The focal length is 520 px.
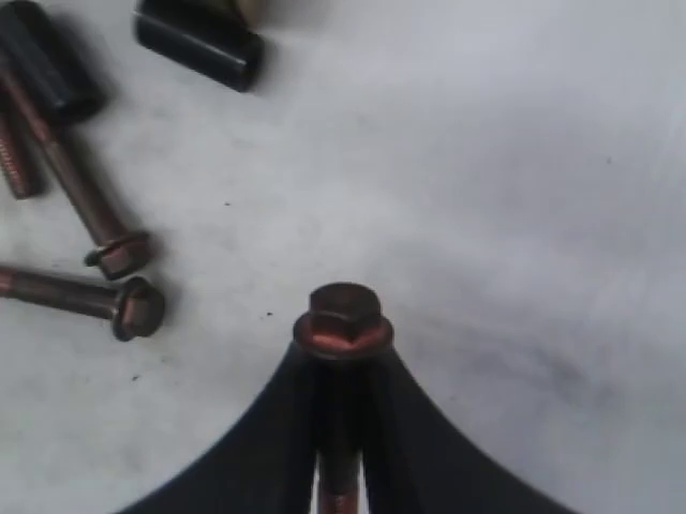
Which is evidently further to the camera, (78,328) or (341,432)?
(78,328)

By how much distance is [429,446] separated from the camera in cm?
7.6

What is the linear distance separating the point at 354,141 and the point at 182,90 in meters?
0.059

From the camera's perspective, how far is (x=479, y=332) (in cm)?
17.7

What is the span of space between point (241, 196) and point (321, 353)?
8.7cm

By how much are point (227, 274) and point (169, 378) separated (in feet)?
0.134

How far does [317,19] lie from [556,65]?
0.078 metres

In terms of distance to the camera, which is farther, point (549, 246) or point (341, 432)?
point (549, 246)

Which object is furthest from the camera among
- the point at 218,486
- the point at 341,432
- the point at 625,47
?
the point at 625,47

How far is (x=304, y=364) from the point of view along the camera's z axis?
0.100 metres

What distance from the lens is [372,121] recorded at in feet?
0.566

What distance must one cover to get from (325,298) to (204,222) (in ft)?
0.270

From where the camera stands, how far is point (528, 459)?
179mm

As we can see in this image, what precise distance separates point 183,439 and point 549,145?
0.517 feet

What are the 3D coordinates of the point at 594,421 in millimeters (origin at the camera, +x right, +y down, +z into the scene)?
(84, 63, 178)

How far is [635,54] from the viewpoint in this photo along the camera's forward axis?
6.66 inches

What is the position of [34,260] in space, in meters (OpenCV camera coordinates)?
(-0.104, 0.009, 0.178)

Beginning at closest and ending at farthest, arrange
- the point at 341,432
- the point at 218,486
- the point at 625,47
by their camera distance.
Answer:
the point at 218,486 < the point at 341,432 < the point at 625,47

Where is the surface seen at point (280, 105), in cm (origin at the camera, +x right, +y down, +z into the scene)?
(-2.1, -4.2, 17.3)

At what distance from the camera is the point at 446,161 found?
0.568 ft

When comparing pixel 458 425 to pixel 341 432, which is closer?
pixel 341 432

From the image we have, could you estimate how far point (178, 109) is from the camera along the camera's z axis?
17.4cm

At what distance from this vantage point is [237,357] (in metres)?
0.179
